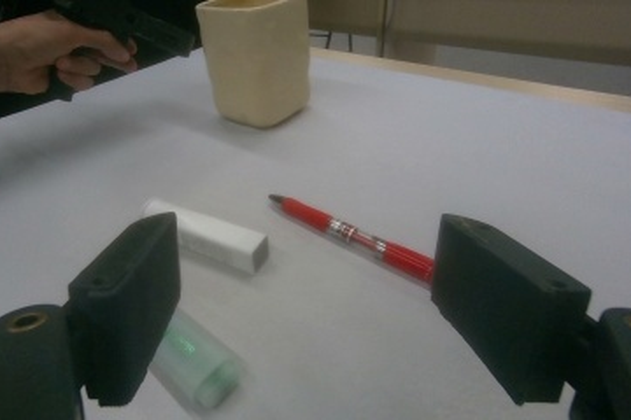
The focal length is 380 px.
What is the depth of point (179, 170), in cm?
33.6
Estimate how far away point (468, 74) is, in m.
0.501
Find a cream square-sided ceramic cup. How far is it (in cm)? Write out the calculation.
Location: (256, 56)
Opposite edges: (207, 63), (309, 63)
Apparent size = 309 - 207 = 102 px
True size ≈ 9.9 cm
Distance = focal length × true size / apparent size = 380 × 9.9 / 102 = 36.9 cm
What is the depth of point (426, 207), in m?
0.266
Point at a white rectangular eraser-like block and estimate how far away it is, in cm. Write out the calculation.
Location: (205, 235)
Opposite edges: (198, 255), (211, 215)
Apparent size = √((211 - 198)² + (255 - 215)²) = 42 px
True size ≈ 2.8 cm
Distance = focal length × true size / apparent size = 380 × 2.8 / 42 = 25.3 cm
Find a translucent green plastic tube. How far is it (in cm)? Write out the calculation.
Location: (193, 359)
Opposite edges: (170, 393), (216, 337)
Apparent size = √((216 - 170)² + (393 - 337)²) = 72 px
True size ≈ 3.3 cm
Distance = focal length × true size / apparent size = 380 × 3.3 / 72 = 17.4 cm
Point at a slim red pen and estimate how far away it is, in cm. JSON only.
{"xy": [354, 238], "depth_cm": 23.7}
